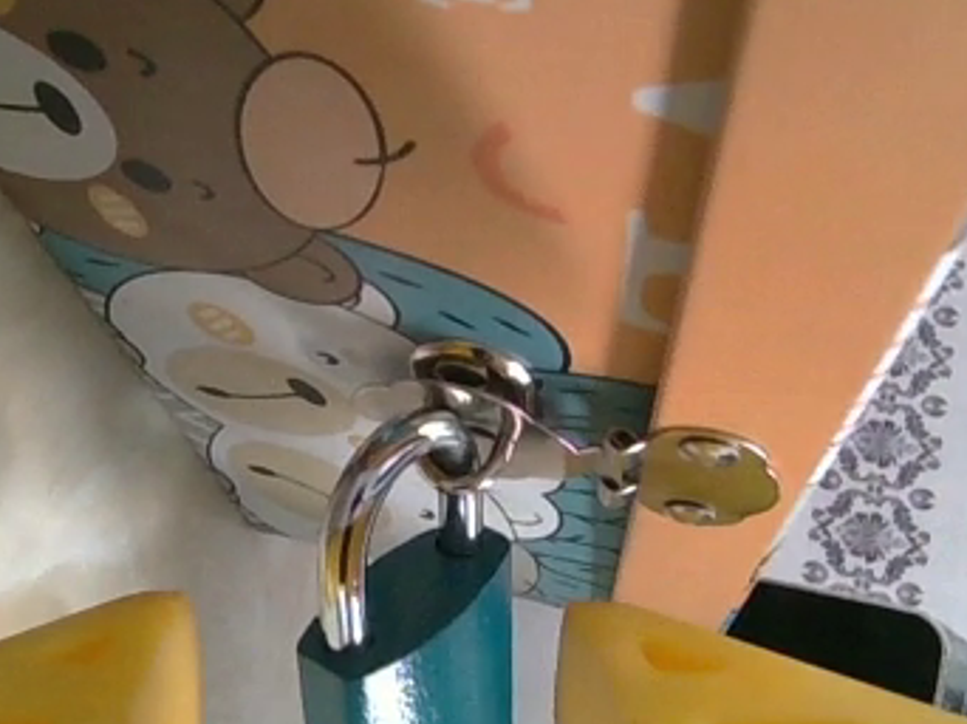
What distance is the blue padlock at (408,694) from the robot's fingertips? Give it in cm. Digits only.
0.9
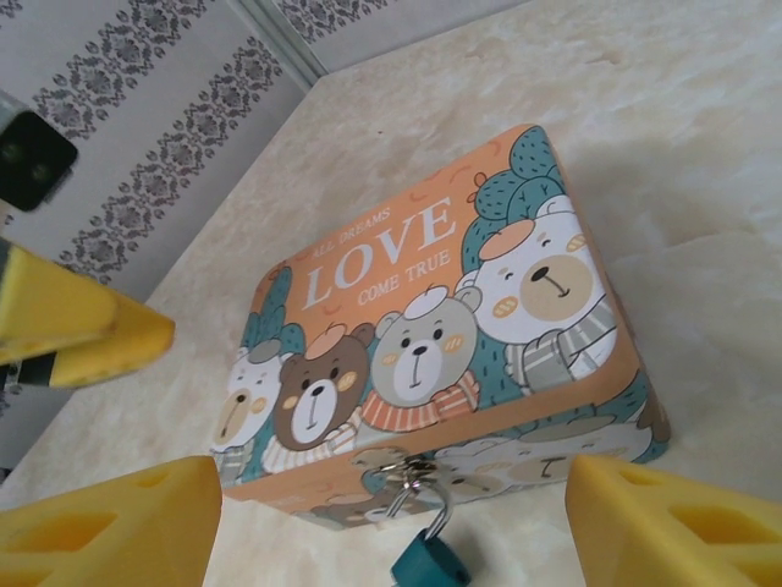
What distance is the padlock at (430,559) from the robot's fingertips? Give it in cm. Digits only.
10.1
